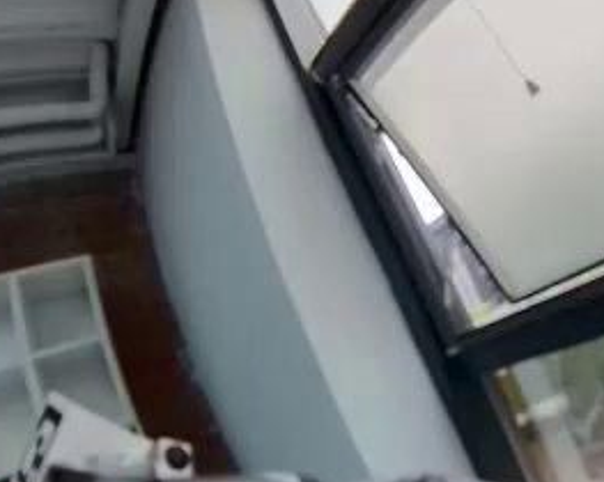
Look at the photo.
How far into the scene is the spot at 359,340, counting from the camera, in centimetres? Roughly 65.5 cm from the viewpoint.
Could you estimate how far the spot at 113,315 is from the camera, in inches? I'd estimate 62.4 in.
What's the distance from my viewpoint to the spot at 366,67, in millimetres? The spot at 366,67 sits about 924 mm away.
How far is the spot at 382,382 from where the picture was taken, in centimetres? The camera is 62.6 cm from the spot at 382,382.
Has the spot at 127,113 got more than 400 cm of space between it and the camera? Nope.
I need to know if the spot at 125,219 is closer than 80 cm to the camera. Nope.
